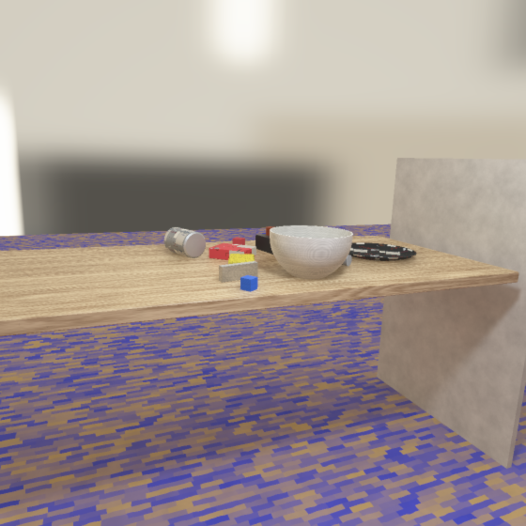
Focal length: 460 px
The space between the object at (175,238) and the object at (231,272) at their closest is 237 millimeters.
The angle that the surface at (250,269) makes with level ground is 89 degrees.
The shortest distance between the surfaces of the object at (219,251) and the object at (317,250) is 114 millimeters.
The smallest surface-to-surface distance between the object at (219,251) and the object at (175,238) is 15 millimeters.
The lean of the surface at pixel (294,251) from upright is 11 degrees.
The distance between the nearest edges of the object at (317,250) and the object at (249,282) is 103 millimeters.
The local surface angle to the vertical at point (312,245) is 4 degrees.
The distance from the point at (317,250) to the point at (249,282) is 174 millimeters.
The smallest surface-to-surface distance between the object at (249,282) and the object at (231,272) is 58 millimeters.
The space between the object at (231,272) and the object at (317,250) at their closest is 46 millimeters.
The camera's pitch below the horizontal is 13 degrees.
